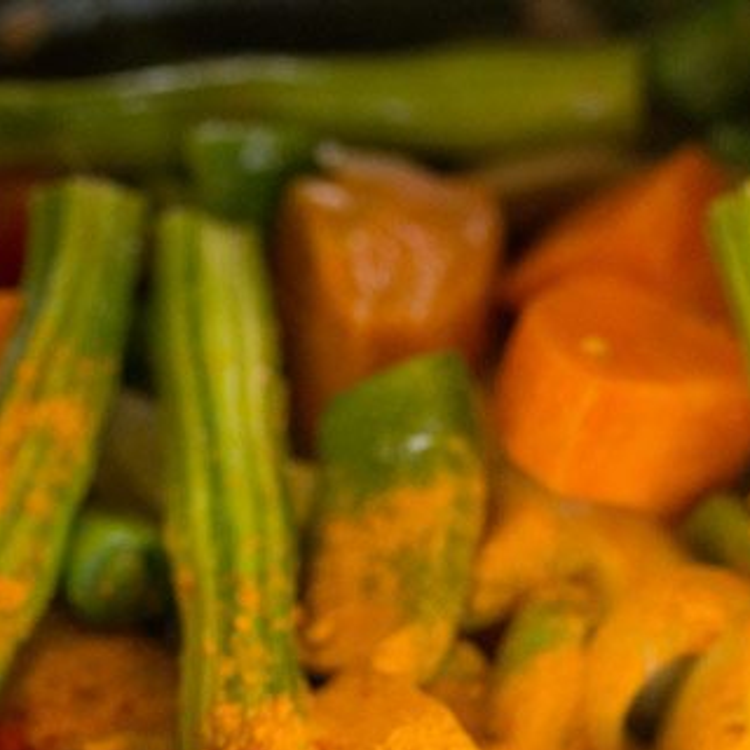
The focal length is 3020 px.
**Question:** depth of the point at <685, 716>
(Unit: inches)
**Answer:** 11.4 inches.

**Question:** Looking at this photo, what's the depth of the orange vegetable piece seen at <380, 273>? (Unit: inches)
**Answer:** 12.7 inches.

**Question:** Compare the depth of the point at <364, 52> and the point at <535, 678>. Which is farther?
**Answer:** The point at <364, 52>.

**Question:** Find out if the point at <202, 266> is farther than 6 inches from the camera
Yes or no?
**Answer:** Yes.

